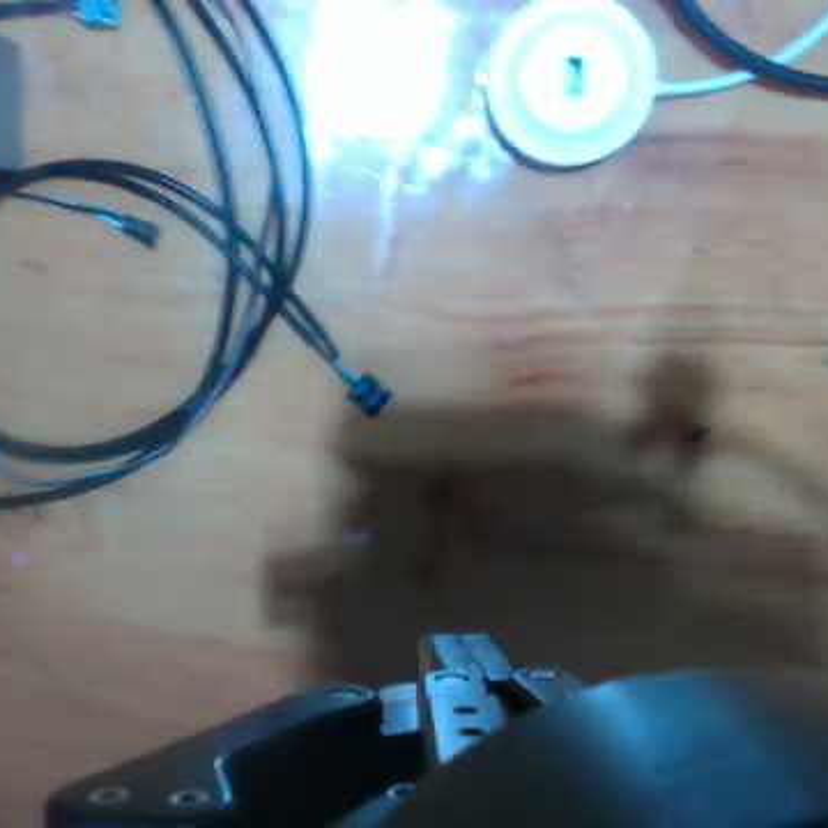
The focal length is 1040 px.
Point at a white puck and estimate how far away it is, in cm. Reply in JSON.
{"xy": [573, 60], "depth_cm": 37.1}
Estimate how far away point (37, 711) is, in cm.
46.1
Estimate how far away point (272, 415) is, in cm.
42.6
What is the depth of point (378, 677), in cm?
44.2
